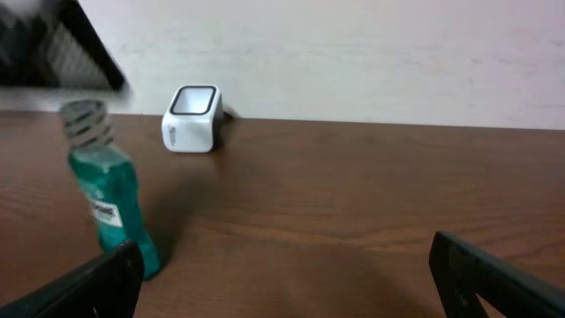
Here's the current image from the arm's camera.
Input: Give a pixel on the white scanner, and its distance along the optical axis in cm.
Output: (192, 119), 47 centimeters
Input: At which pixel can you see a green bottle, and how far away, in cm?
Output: (111, 208), 24 centimeters
